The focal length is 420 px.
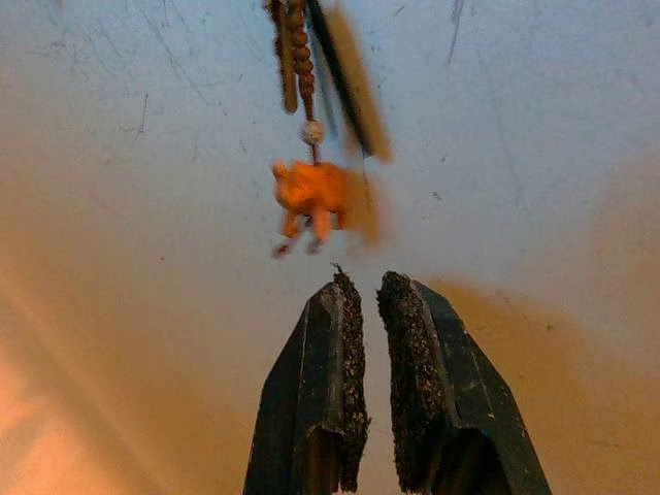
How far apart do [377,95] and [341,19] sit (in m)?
0.021

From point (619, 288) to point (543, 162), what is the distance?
34mm

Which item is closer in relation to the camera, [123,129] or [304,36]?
[304,36]

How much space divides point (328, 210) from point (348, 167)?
0.58 inches

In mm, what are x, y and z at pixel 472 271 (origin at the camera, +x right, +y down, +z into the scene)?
(39, 8, 115)

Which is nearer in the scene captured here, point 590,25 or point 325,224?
point 590,25

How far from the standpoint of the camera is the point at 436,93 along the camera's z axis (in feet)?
0.332

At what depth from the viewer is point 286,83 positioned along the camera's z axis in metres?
0.115

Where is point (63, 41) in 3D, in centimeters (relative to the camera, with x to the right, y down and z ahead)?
(-10.7, -8.1, 16.7)

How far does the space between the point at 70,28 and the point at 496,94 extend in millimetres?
161

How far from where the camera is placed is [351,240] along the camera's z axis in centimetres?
13.2

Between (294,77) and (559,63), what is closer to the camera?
(559,63)

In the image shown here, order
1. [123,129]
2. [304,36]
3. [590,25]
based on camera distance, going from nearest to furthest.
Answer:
1. [590,25]
2. [304,36]
3. [123,129]

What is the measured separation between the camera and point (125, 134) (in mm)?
177

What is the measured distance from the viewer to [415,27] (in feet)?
0.321

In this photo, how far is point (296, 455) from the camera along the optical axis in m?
0.063

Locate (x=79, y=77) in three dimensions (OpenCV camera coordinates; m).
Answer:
(-0.104, -0.069, 0.174)

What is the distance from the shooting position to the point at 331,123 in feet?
0.385

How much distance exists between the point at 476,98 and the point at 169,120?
113 millimetres

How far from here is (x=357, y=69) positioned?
0.354ft

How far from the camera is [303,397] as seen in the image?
0.071 m

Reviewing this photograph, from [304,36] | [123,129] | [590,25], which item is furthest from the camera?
[123,129]

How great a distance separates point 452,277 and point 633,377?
0.163 feet
